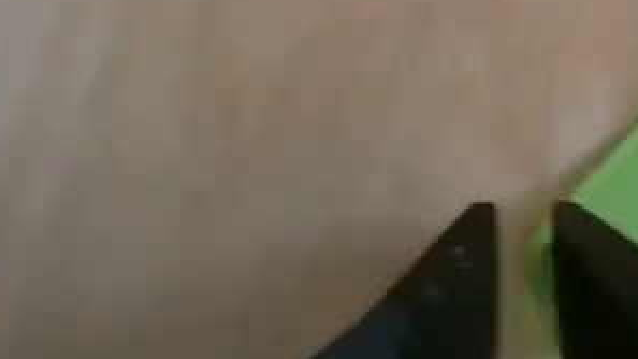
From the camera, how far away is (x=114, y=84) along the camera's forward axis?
0.091 m

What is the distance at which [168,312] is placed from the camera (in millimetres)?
91

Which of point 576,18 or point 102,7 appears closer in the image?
point 102,7

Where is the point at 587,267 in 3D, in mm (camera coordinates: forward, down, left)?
(78, 10, -31)

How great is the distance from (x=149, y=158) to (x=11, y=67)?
0.018m

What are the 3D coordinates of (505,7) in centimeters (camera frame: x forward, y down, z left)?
(12.1, -3.1, -3.4)

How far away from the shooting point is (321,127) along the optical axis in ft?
0.337

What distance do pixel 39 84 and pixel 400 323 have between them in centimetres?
5.1

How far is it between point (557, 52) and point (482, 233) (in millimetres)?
52

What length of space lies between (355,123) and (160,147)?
0.028 metres

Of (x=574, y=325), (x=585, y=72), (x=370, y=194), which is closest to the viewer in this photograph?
(x=574, y=325)

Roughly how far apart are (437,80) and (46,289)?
6.2 centimetres

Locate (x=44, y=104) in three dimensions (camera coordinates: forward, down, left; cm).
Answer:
(8.8, -0.9, 3.1)

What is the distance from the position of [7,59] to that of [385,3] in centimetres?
5.3

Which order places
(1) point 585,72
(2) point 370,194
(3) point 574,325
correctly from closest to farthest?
(3) point 574,325, (2) point 370,194, (1) point 585,72

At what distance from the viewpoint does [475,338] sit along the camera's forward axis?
6.5cm

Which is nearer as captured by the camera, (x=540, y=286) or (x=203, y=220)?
(x=203, y=220)

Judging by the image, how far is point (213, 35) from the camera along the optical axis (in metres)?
0.097

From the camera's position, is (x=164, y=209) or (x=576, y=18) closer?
(x=164, y=209)

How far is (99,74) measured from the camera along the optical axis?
9.1cm

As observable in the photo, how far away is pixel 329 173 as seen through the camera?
10.3 cm

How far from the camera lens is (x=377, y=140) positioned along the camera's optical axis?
0.107 metres

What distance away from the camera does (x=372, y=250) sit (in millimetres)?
104
